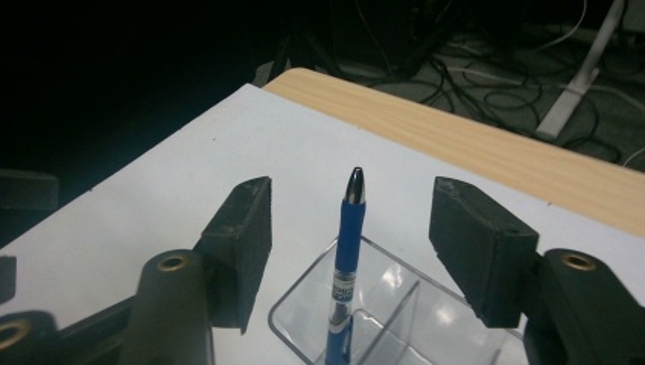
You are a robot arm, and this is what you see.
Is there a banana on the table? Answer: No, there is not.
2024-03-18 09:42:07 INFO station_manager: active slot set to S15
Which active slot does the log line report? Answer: The log line reports the active slot as S15.
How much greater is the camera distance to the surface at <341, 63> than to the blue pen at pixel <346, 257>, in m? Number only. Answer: 1.549
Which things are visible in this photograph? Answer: A pen, a clear divided container, a white sheet on a wooden table, dark gripper jaws and cables on the floor are visible.
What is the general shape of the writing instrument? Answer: Long and slender
